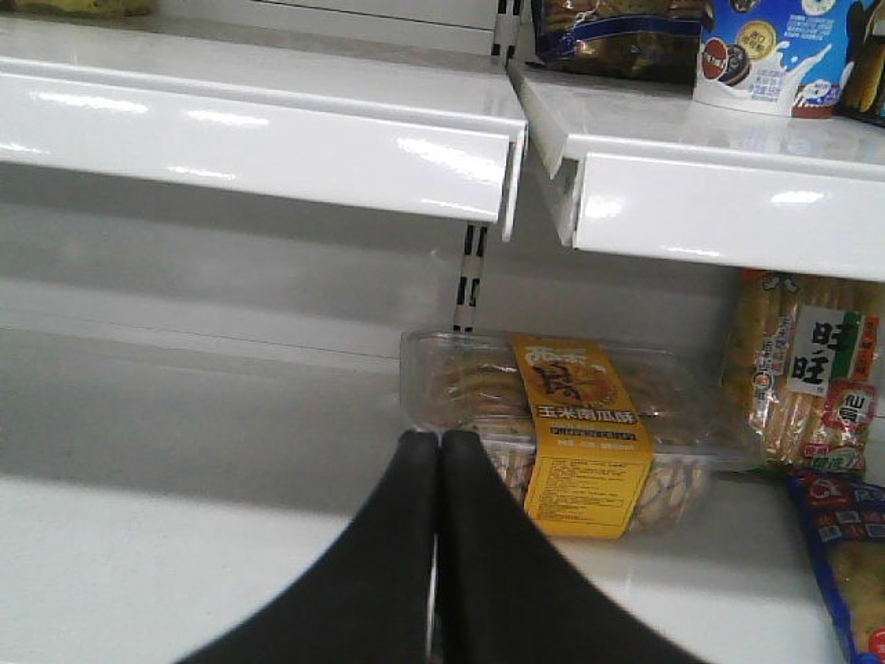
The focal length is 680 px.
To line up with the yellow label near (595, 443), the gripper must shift right.
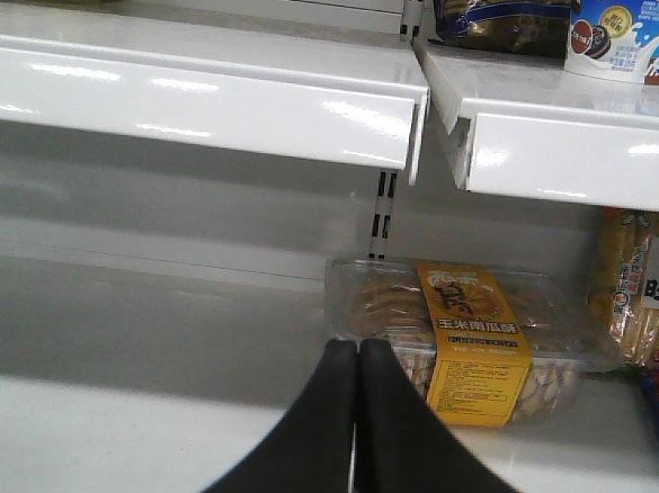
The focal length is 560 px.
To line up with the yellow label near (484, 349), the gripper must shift right.
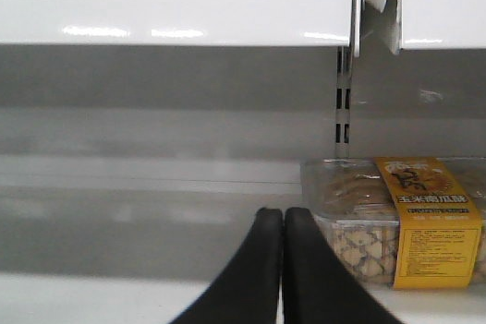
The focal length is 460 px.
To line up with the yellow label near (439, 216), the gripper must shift right.
